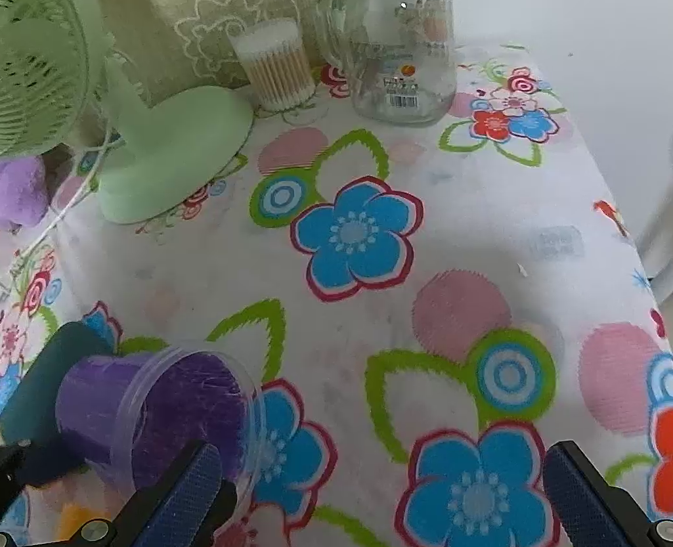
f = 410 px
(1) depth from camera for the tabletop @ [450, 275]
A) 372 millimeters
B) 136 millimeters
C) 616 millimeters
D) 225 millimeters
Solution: D)
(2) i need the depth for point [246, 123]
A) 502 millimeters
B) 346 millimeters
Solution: B)
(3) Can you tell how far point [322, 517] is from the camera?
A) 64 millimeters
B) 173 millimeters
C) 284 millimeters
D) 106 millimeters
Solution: B)
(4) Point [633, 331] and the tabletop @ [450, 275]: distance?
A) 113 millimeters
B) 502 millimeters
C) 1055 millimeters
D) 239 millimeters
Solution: A)
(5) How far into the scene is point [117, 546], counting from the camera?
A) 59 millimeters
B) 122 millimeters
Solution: A)
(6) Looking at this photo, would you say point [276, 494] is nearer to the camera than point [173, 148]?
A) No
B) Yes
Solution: B)
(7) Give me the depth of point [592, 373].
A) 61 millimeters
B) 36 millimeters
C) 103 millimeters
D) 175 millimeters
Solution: D)
